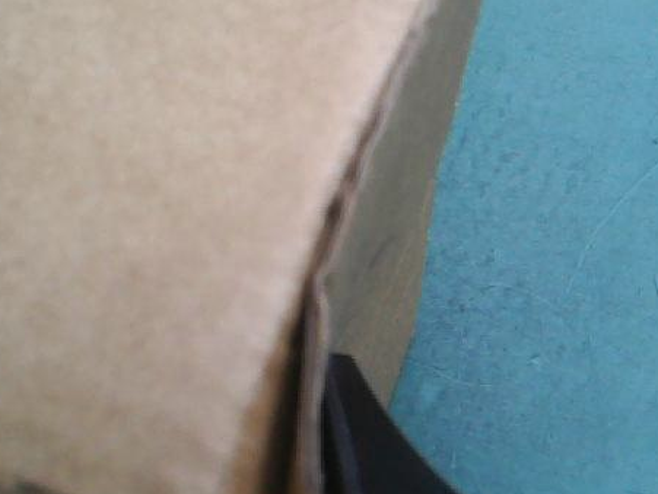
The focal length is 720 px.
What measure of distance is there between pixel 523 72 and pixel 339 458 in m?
0.226

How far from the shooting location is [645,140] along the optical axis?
0.267m

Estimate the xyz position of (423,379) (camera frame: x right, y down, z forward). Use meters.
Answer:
(0.032, 0.044, 0.247)

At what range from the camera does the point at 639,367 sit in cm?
24.3

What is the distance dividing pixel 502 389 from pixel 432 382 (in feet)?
0.073

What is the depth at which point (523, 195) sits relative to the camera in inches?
10.42

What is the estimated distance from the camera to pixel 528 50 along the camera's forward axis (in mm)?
283

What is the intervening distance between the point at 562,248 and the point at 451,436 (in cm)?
7.6

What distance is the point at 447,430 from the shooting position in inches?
9.51

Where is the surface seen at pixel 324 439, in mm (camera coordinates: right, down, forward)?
(-1, 24, 93)

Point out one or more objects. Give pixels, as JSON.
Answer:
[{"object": "box wall", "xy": [79, 163]}]

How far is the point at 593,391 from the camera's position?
0.794 ft

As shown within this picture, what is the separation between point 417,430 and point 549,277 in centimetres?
6.9

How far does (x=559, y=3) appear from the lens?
28.8cm

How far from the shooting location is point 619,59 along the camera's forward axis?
27.8 cm
